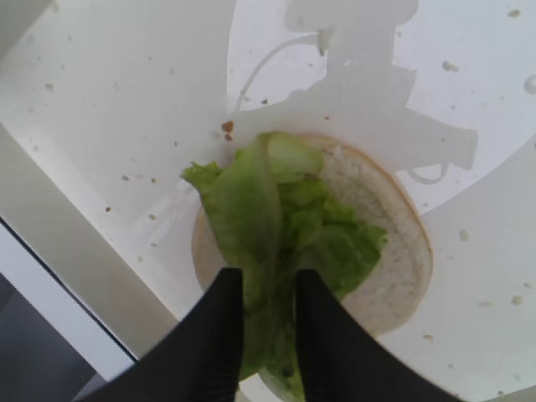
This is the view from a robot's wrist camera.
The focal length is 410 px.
**What's the spacing between the jaw tips and the lettuce @ [280, 239]? Use cm. No need to be exact. Tell me briefly.**
The separation between the fingertips and the lettuce @ [280, 239] measures 2 cm.

